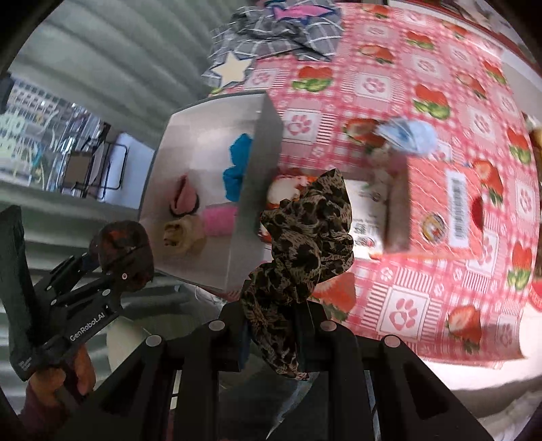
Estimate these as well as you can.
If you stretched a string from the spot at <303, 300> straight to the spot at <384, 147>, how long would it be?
233 mm
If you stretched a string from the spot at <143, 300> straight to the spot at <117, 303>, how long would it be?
860 mm
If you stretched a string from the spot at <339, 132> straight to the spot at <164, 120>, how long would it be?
781 mm
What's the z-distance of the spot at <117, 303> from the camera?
104 mm
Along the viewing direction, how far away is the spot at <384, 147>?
226 mm
